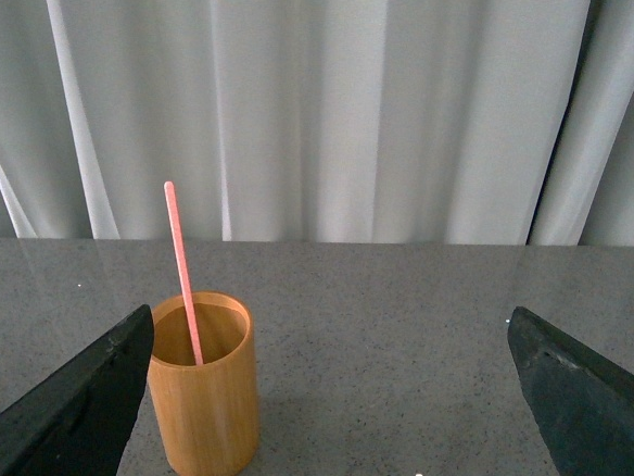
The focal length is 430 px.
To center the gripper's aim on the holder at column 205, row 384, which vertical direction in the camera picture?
Down
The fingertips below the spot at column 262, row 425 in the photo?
No
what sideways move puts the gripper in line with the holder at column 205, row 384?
Left by 6.2 centimetres
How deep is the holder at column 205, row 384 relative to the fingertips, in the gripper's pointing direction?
About 11.6 centimetres
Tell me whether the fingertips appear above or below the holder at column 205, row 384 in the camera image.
Above
